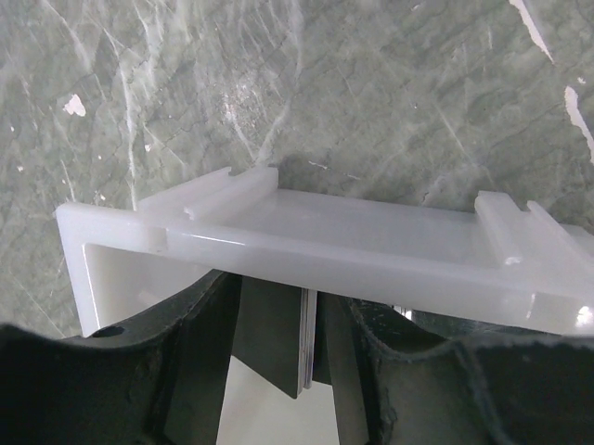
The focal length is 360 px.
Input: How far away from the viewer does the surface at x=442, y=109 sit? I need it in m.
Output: 0.133m.
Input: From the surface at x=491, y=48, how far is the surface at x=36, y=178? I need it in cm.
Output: 23.9cm.
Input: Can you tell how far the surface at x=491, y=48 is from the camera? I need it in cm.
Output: 12.2cm.
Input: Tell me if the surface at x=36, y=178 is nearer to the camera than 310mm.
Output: Yes.
